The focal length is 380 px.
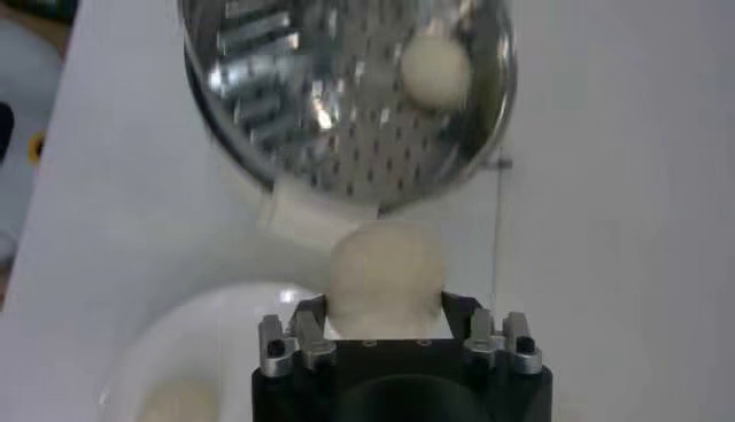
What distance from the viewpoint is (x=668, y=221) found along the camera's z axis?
2.363 ft

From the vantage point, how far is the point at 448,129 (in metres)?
0.40

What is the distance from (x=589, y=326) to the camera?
62.9 centimetres

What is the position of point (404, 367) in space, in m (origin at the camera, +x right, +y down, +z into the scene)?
(0.013, 0.059, 0.148)

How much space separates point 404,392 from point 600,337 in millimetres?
643

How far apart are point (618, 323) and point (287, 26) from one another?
692 mm

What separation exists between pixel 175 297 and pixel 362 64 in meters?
0.33

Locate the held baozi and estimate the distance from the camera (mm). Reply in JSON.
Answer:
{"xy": [387, 270], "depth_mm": 232}

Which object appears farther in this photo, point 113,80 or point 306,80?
point 113,80

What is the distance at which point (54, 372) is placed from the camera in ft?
1.25

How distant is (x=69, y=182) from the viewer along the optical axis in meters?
0.41

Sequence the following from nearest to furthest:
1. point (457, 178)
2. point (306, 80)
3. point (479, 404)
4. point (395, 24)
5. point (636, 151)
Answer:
1. point (479, 404)
2. point (457, 178)
3. point (306, 80)
4. point (395, 24)
5. point (636, 151)

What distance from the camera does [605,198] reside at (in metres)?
0.68

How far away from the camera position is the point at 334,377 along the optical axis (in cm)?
14.3

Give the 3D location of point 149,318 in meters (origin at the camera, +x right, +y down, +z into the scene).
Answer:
(-0.245, 0.111, 0.418)

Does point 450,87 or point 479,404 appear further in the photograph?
point 450,87

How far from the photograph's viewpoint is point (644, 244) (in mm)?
692

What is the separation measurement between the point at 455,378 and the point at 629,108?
799mm
